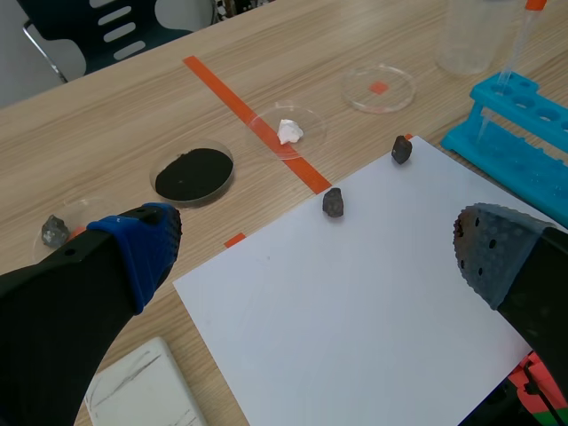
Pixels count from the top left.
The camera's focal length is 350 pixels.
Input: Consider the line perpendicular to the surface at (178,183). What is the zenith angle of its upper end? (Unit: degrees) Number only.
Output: 2
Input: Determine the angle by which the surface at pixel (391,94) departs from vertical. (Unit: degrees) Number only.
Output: 90
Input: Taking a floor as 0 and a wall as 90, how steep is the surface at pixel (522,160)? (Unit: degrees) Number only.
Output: 0
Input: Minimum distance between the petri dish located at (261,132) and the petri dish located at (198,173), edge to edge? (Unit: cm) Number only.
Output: 2.5
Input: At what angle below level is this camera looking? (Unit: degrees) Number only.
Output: 53
